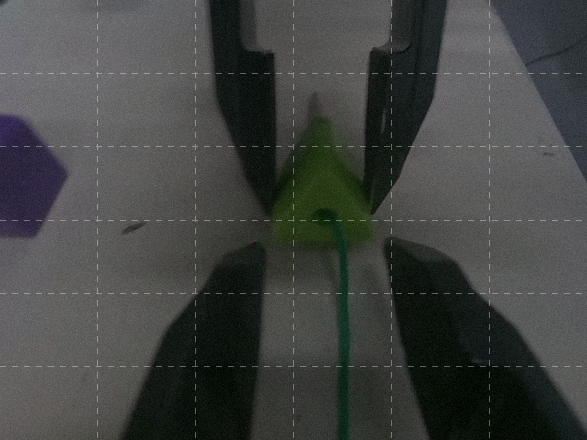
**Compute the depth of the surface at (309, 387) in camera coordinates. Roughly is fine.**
95 mm

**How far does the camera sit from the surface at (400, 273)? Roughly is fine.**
83 mm

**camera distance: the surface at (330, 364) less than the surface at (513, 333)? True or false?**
false

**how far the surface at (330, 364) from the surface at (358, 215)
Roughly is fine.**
42 mm

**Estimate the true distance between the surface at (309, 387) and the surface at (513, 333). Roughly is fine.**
54 mm

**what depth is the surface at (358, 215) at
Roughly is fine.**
106 mm

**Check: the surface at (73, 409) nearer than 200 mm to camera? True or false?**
true

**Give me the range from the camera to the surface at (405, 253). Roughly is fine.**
81 mm

